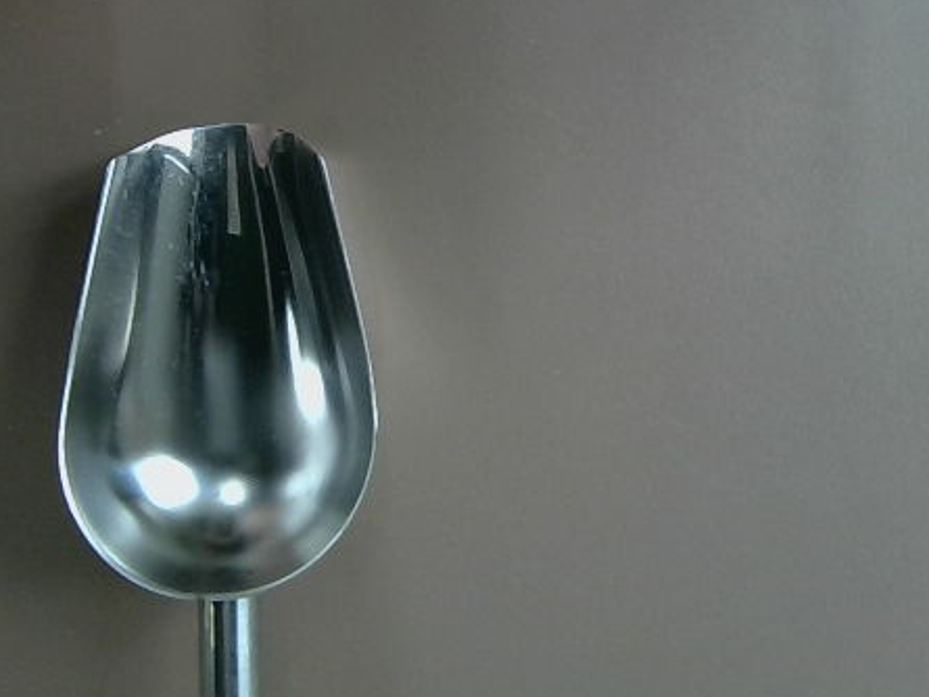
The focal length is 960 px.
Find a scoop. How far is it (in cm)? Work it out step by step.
Location: (220, 399)
Edges: (65, 398), (373, 446)
Size in pixels = sqrt((373 - 65)**2 + (446 - 398)**2) = 312 px
Real size ~ 9.8 cm
Depth = focal length * real size / size in pixels = 960 * 9.8 / 312 = 30.2 cm
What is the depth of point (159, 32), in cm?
33.2
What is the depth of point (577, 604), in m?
0.346
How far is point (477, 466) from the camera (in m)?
0.343
